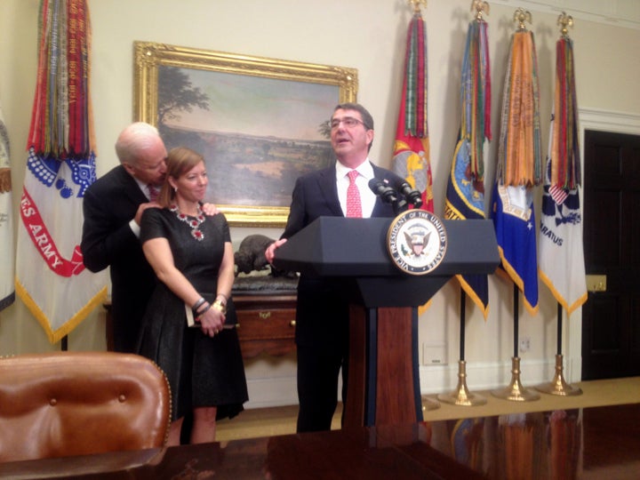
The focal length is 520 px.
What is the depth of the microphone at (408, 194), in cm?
131.0
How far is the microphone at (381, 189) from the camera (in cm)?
127.9
